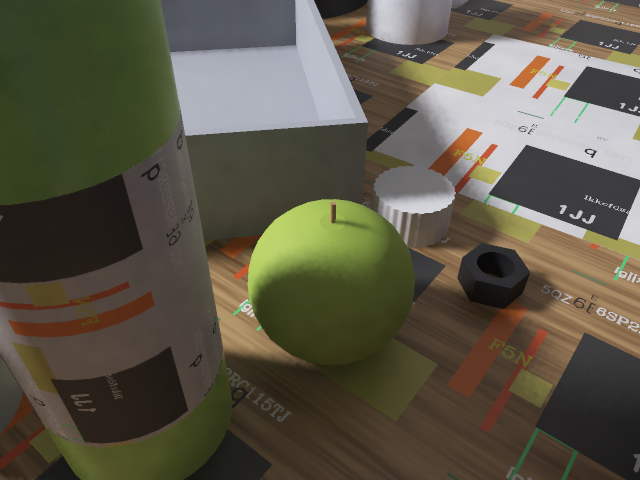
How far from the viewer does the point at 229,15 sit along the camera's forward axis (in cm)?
54.0

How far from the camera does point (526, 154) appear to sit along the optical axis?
16.53 inches

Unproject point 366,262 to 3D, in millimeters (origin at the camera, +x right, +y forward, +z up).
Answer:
(20, 231, -9)

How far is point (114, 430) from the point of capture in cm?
19.1

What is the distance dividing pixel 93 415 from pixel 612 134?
1.415 ft

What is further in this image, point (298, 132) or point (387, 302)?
point (298, 132)

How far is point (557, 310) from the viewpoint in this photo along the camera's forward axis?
0.988 feet

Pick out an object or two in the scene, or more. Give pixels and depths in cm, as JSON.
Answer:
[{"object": "cap", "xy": [415, 203], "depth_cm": 32.9}]

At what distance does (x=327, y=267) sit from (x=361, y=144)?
0.365ft

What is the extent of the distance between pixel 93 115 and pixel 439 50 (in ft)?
1.671

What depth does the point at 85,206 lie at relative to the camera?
13.3 cm

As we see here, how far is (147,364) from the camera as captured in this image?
17.7 cm

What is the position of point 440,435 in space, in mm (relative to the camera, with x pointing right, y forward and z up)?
(54, 245, -88)

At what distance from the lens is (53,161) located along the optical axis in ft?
0.402

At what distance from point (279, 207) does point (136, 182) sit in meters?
0.196

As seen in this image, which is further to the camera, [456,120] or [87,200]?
[456,120]

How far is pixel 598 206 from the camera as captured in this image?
37.1cm

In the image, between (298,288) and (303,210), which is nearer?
(298,288)
